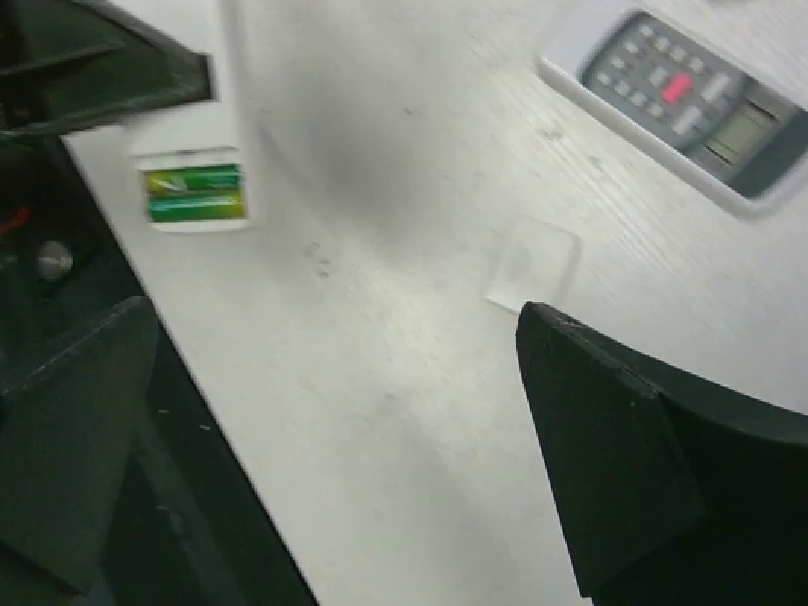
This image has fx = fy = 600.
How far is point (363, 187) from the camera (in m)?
0.355
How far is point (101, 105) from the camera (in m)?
0.225
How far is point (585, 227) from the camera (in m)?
0.304
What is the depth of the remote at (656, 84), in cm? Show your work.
True size: about 13.1 cm
Opposite edges: (562, 21), (798, 181)
Size in the image = sqrt((798 - 562)^2 + (181 - 21)^2) = 285 px
Depth = focal length * true size / size in the image = 600 * 13.1 / 285 = 27.6 cm
